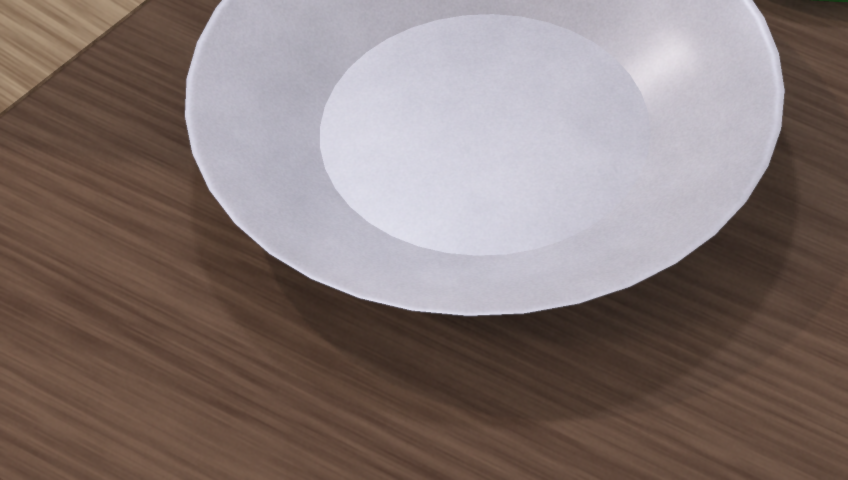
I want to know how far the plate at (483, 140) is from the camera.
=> Approximately 75.9 centimetres
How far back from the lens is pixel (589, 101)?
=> Approximately 76.8 centimetres
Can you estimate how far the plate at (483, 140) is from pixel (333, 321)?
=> Approximately 7.2 centimetres
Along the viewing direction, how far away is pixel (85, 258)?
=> Approximately 74.2 centimetres
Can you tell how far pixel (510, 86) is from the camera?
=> Approximately 77.3 centimetres
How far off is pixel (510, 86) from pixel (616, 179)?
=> Approximately 4.6 centimetres
